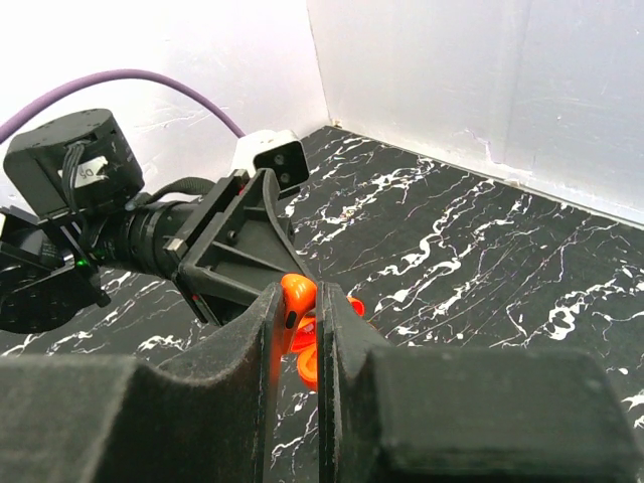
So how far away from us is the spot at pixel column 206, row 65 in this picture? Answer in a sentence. It's roughly 651 mm from the lens.
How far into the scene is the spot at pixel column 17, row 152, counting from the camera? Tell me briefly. Approximately 236 mm.
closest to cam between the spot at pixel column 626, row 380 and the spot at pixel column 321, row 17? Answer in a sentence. The spot at pixel column 626, row 380 is closest.
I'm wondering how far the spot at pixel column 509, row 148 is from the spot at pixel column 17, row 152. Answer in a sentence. They're about 572 mm apart.
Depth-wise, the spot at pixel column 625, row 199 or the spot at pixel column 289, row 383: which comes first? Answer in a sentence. The spot at pixel column 289, row 383 is the nearer one.
